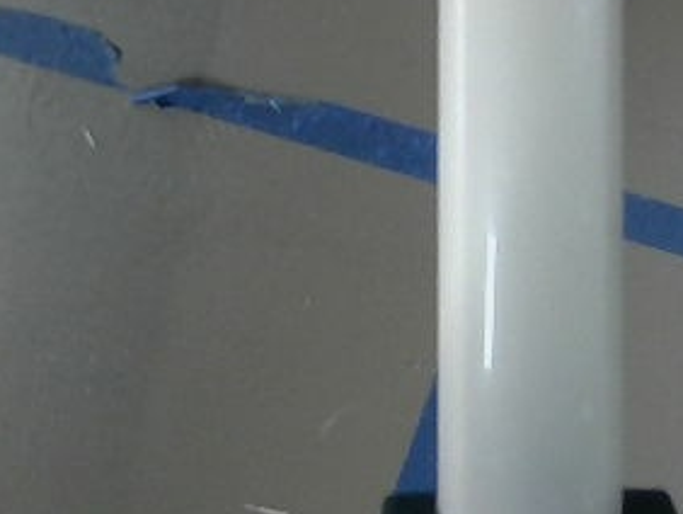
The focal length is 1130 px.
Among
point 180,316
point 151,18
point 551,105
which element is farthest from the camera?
point 180,316

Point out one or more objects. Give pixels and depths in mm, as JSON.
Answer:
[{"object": "white brush handle", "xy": [529, 132], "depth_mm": 136}]

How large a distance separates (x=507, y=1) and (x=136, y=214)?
11.5 cm

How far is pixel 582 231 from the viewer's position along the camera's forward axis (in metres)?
0.139

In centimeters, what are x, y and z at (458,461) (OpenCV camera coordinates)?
(1.5, 2.6, 14.5)

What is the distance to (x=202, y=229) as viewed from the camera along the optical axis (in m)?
0.229

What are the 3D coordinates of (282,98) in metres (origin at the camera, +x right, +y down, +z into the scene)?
(-0.011, -0.031, 0.217)

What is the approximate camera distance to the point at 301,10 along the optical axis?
0.687 feet

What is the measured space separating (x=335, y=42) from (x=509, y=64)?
3.19 inches

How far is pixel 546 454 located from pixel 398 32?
0.316ft

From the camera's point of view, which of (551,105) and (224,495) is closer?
(551,105)

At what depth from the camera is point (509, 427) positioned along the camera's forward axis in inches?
5.57

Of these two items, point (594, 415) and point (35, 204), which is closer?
point (594, 415)

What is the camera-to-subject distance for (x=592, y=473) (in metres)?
0.143

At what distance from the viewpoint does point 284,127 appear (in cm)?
21.9

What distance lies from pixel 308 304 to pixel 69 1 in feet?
0.249

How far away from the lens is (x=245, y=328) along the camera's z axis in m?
0.238

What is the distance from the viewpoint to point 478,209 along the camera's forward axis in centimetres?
13.9
